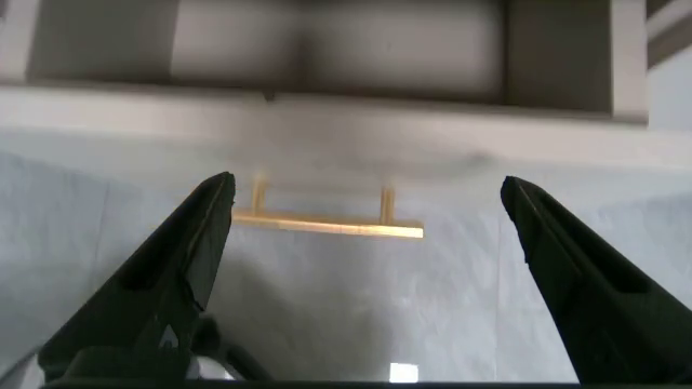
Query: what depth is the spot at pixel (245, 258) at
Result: 69.6 centimeters
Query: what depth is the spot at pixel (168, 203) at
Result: 72.2 centimeters
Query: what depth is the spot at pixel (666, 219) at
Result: 66.3 centimeters
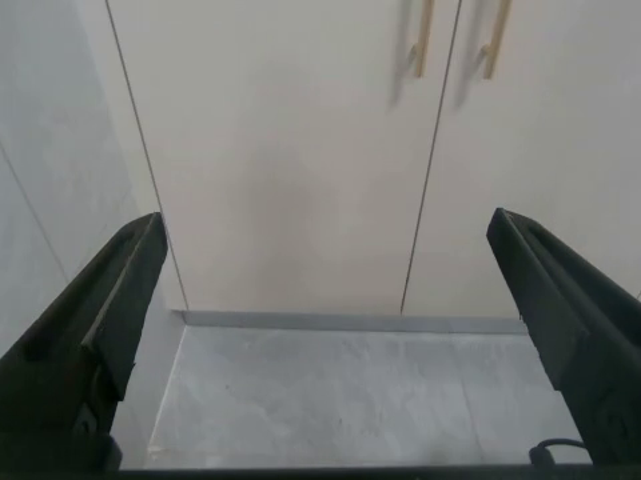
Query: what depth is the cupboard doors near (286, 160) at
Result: 64.2 centimeters
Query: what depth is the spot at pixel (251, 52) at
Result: 54.3 centimeters
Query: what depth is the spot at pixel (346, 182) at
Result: 66.9 centimeters
